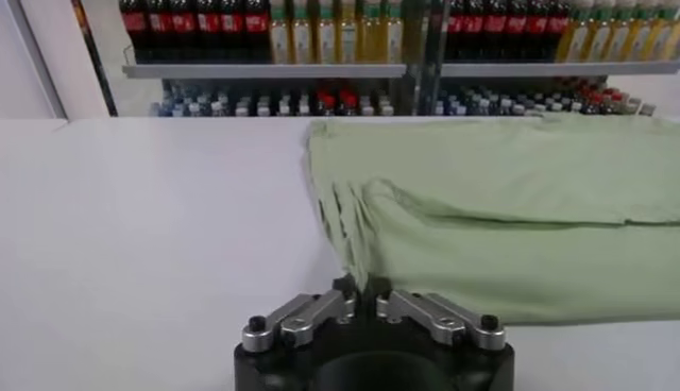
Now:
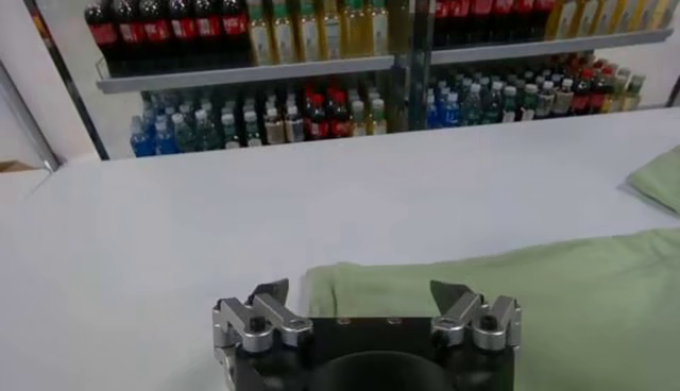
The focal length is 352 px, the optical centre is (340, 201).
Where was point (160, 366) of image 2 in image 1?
[140, 267]
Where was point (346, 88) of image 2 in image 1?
[359, 95]
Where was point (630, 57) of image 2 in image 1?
[640, 88]
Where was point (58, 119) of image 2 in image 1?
[84, 104]
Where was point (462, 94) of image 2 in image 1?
[471, 108]
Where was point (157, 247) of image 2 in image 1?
[154, 183]
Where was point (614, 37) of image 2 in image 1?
[624, 65]
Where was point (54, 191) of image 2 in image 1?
[69, 136]
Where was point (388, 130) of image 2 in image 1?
hidden
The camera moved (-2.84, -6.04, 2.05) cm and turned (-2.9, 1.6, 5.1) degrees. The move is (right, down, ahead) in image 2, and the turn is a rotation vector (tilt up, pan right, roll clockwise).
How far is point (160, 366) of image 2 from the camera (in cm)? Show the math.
Same point in image 1: (140, 267)
Lens distortion: small
Corrected for the turn = (140, 267) rotated by (2.9, -1.6, -5.1) degrees = (135, 268)
Shift in y = 268 − 366 = -98 px
Pixels from centre = 268 − 201 = 67 px
Depth = (focal length × move down − pixels from centre × move ahead) ÷ shift = (352 × (-6.04) − 67 × 2.05) ÷ (-98) = (-2126.08 − 137.35) ÷ (-98) = -2263.43 ÷ (-98) = 23.1 cm
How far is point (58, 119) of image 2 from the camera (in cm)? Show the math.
Same point in image 1: (84, 104)
Lens distortion: small
Corrected for the turn = (84, 104) rotated by (2.9, -1.6, -5.1) degrees = (56, 107)
Shift in y = 107 − 119 = -12 px
Pixels from centre = 107 − 201 = -94 px
Depth = (focal length × move down − pixels from centre × move ahead) ÷ shift = (352 × (-6.04) − (-94) × 2.05) ÷ (-12) = (-2126.08 − (-192.7)) ÷ (-12) = -1933.38 ÷ (-12) = 161.1 cm
